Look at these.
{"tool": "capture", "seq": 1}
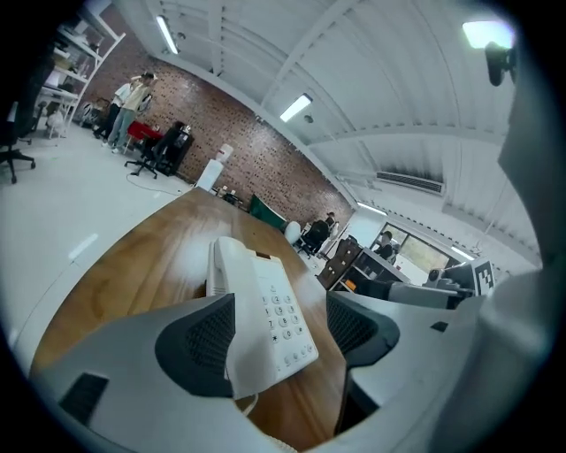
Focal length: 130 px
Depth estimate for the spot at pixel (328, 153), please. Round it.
3.3 m
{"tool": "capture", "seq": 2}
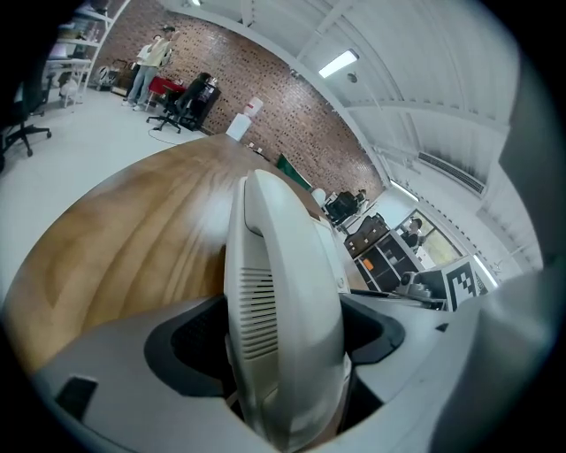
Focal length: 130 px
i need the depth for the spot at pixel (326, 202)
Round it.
4.0 m
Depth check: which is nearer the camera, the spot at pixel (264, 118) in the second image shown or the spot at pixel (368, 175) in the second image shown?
the spot at pixel (264, 118) in the second image shown
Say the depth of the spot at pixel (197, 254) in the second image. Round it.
0.1 m
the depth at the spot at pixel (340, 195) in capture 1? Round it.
4.7 m
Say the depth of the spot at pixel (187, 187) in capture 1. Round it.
2.5 m
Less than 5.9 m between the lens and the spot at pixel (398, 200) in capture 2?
yep
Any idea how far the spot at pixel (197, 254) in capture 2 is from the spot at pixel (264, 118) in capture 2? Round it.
3.5 m
